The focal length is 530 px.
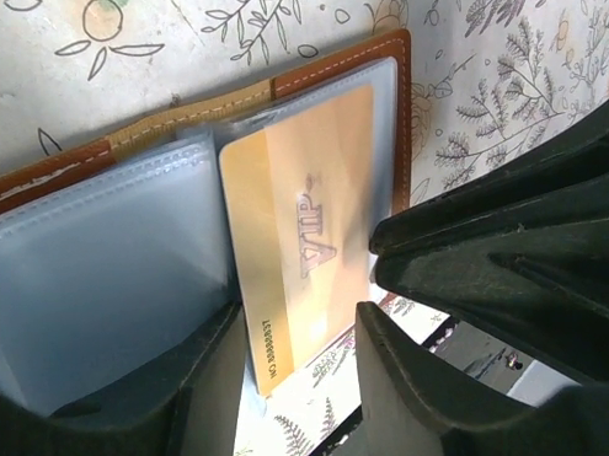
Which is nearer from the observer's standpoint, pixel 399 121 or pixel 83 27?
pixel 83 27

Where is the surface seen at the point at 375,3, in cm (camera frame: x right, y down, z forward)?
(2.1, -6.6, 15.6)

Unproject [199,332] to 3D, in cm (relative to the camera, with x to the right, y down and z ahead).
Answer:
(-2.3, 2.3, 11.4)

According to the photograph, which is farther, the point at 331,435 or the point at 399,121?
the point at 331,435

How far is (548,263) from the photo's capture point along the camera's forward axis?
14.9 cm

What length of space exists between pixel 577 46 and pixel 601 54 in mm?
37

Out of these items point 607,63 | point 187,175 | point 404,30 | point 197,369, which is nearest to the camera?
point 197,369

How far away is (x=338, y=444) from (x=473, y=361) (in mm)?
118

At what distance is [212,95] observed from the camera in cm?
12.8

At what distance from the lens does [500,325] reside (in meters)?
0.160

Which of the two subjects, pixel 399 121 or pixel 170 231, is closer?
pixel 170 231

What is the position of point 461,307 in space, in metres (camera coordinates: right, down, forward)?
(0.048, 0.025, 0.162)

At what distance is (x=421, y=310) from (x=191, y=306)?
0.455 feet

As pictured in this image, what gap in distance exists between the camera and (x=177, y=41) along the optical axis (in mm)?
117

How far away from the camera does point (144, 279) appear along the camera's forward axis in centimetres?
11.9

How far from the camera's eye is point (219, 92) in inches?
5.07

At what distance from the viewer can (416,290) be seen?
0.160 metres

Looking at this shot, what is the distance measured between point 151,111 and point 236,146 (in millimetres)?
20

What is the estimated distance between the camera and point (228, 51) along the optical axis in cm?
12.7

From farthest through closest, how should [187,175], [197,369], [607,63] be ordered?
[607,63] > [187,175] > [197,369]

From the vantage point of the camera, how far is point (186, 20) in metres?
0.117

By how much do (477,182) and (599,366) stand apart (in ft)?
0.216

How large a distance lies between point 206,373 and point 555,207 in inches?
3.98
